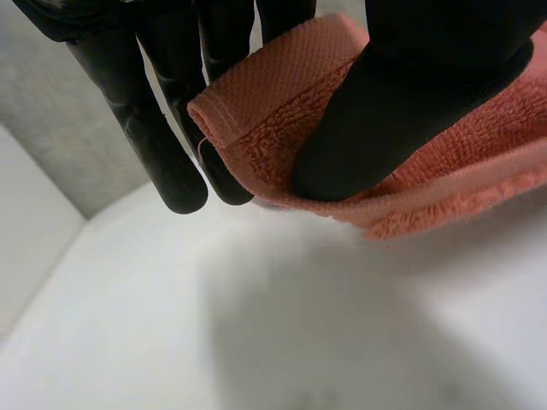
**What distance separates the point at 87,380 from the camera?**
26.8 cm

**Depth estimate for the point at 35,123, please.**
57.0 cm

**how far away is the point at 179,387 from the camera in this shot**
22.5 cm

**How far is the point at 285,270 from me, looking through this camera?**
26.6 cm

